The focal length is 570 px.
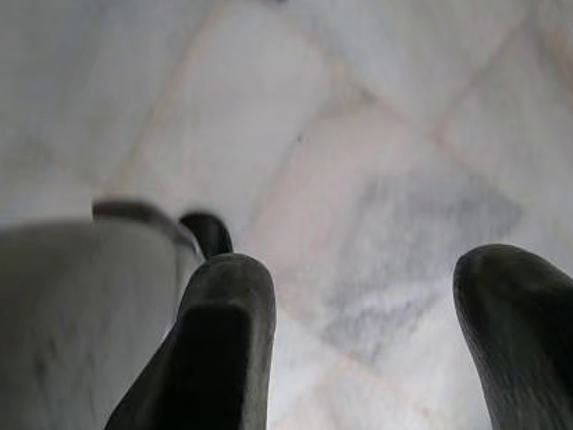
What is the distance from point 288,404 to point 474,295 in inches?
22.50

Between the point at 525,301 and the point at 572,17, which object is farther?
the point at 572,17

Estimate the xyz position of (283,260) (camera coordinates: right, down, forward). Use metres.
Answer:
(-0.004, 0.050, 0.620)

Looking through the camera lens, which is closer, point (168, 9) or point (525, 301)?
point (525, 301)

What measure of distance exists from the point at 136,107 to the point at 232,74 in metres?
0.108

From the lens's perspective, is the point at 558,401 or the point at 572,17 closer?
the point at 558,401

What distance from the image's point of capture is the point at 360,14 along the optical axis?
0.613m

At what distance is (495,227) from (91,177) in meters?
0.448

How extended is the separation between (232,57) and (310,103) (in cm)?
9.6

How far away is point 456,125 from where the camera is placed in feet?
2.053

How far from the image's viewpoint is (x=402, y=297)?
63.0 cm

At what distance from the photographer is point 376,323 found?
24.78 inches

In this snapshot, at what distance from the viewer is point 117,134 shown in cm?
60.3

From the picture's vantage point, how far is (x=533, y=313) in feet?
0.245

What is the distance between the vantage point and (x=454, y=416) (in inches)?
25.17

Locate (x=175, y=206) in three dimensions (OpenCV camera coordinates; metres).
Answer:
(-0.119, -0.009, 0.610)

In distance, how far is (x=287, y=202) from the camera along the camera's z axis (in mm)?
618

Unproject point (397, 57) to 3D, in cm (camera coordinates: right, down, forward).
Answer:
(12.0, -17.1, 61.8)

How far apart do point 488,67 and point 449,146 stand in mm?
97

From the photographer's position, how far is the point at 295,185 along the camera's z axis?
61.7cm

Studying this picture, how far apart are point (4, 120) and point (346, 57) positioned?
1.207ft
